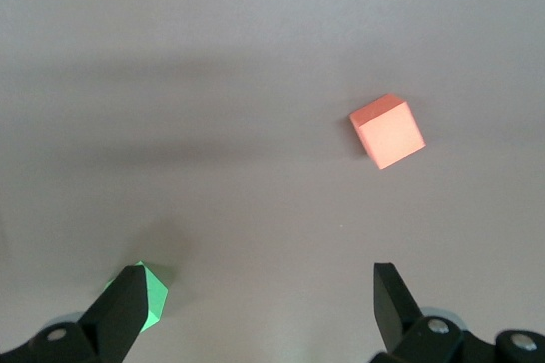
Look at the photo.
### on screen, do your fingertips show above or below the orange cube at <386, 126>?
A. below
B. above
A

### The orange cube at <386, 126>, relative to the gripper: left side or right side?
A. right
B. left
A

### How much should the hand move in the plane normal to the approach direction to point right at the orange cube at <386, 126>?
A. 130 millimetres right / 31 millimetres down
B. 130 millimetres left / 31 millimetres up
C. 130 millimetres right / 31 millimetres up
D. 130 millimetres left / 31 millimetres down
C

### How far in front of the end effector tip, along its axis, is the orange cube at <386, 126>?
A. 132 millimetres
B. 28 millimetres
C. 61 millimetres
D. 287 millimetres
D

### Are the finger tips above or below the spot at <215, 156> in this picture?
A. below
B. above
A

